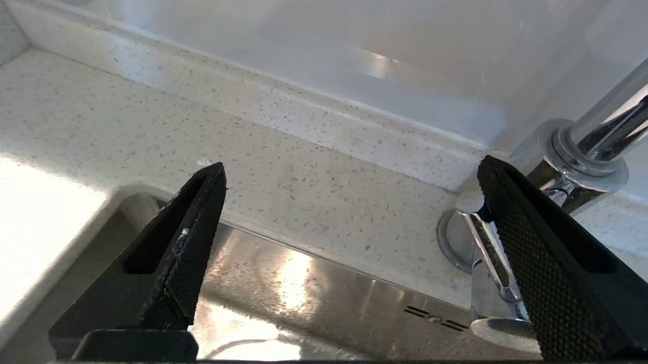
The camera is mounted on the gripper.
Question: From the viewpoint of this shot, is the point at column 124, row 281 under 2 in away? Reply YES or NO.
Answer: NO

